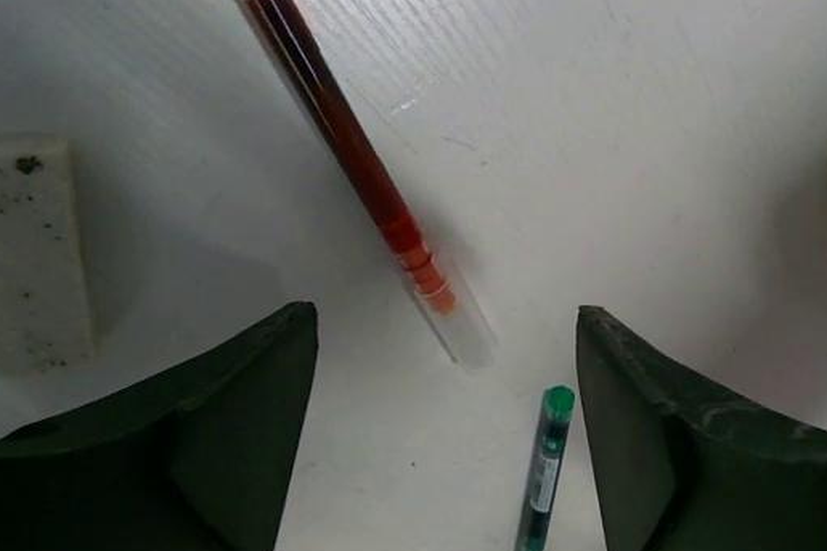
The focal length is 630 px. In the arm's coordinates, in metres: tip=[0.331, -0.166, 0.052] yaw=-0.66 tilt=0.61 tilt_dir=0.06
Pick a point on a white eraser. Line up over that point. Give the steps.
White eraser: pixel (29, 257)
Spot straight below the gripper: (390, 254)
Gap right in the image ≈ -0.081 m
Gap up in the image ≈ 0.021 m
Image right, in the arm's axes = (cos(yaw), sin(yaw)) = (cos(-0.66), sin(-0.66)) = (0.790, -0.613)
Image up, in the arm's axes = (-sin(yaw), cos(yaw)) = (0.613, 0.790)
Move = gap right * image right + gap up * image up = -0.081 * (0.790, -0.613) + 0.021 * (0.613, 0.790) = (-0.051, 0.066) m
New position = tip + move = (0.331, -0.166) + (-0.051, 0.066) = (0.280, -0.100) m
Distance to move = sqrt((-0.051)^2 + 0.066^2) = 0.083 m
Lined up to begin with (within 0.02 m)? 0.083 >= 0.02, so no
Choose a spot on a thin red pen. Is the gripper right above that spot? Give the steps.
Thin red pen: pixel (341, 143)
Spot straight below the gripper: (390, 254)
Gap right in the image ≈ -0.011 m
Gap up in the image ≈ 0.033 m
Image right, in the arm's axes = (cos(yaw), sin(yaw)) = (cos(-0.66), sin(-0.66)) = (0.790, -0.613)
Image up, in the arm's axes = (-sin(yaw), cos(yaw)) = (0.613, 0.790)
Move = gap right * image right + gap up * image up = -0.011 * (0.790, -0.613) + 0.033 * (0.613, 0.790) = (0.012, 0.033) m
New position = tip + move = (0.331, -0.166) + (0.012, 0.033) = (0.343, -0.133) m
Distance to move = sqrt(0.012^2 + 0.033^2) = 0.035 m
Lined up (within 0.02 m)? 0.035 >= 0.02, so no
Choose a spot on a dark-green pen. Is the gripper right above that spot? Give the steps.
Dark-green pen: pixel (540, 514)
Spot straight below the gripper: (390, 254)
Gap right in the image ≈ 0.058 m
Gap up in the image ≈ -0.142 m
Image right, in the arm's axes = (cos(yaw), sin(yaw)) = (cos(-0.66), sin(-0.66)) = (0.790, -0.613)
Image up, in the arm's axes = (-sin(yaw), cos(yaw)) = (0.613, 0.790)
Move = gap right * image right + gap up * image up = 0.058 * (0.790, -0.613) + (-0.142) * (0.613, 0.790) = (-0.041, -0.148) m
New position = tip + move = (0.331, -0.166) + (-0.041, -0.148) = (0.290, -0.314) m
Distance to move = sqrt((-0.041)^2 + (-0.148)^2) = 0.154 m
Lined up (within 0.02 m)? 0.154 >= 0.02, so no
